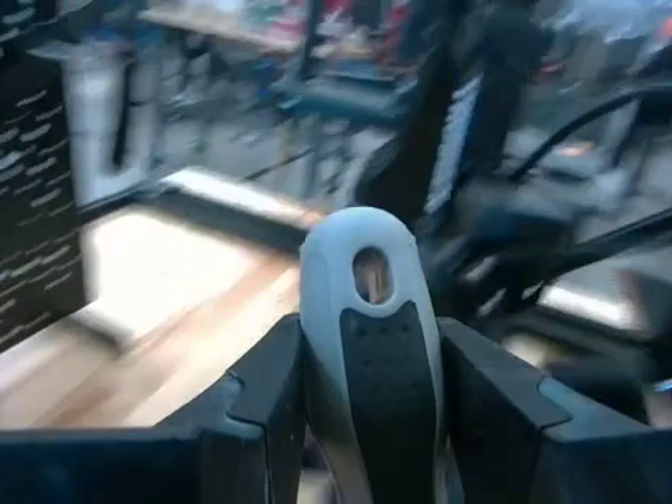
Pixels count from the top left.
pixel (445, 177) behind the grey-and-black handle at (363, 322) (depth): 23.5 centimeters.
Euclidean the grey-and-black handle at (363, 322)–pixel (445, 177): 25.5 centimeters.
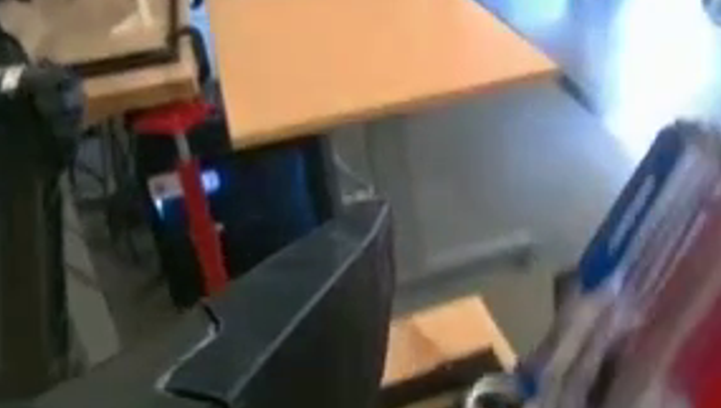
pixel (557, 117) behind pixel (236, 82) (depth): 116.8 centimeters.
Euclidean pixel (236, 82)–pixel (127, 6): 45.3 centimeters.
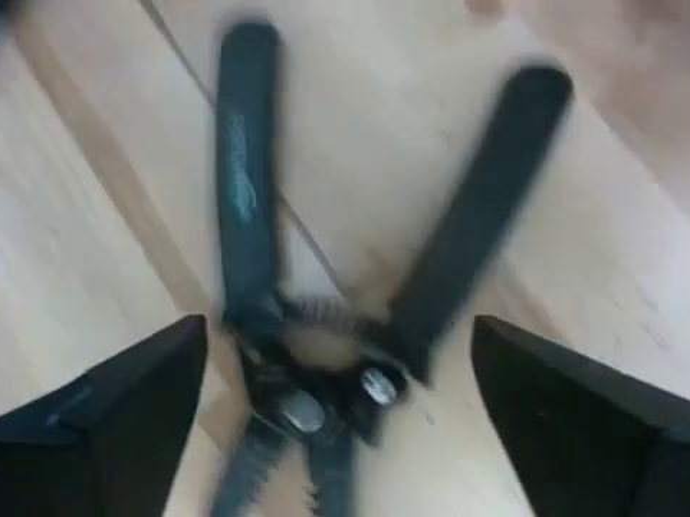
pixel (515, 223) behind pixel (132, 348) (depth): 5.2 centimeters.
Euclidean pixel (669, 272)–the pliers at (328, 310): 9.4 centimeters.
